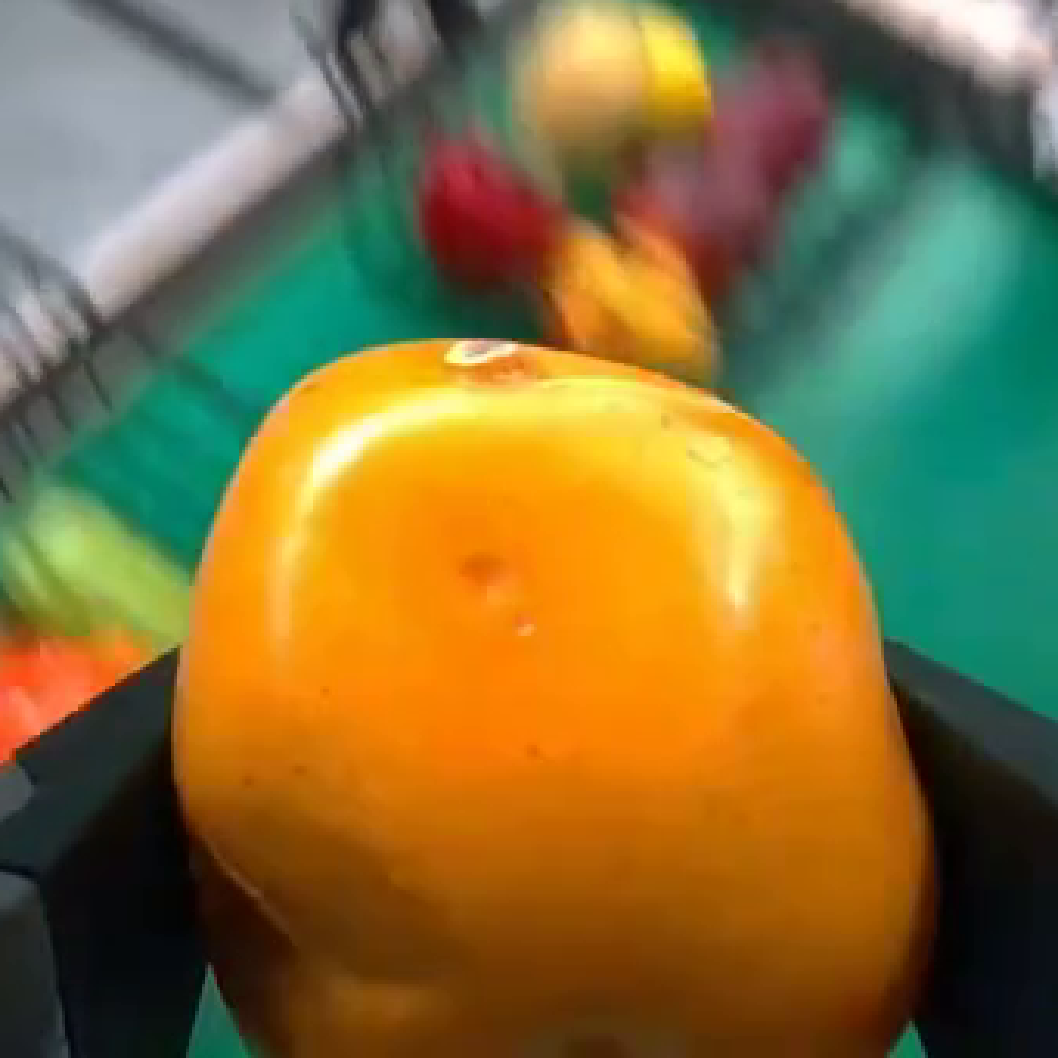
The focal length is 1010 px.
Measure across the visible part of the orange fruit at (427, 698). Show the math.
True size ≈ 5.4 cm
Endpoints: (175, 698), (892, 698)
Apparent size = 892 - 175 = 717 px
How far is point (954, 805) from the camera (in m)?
0.074
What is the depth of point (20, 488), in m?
0.375
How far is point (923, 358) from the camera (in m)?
0.474
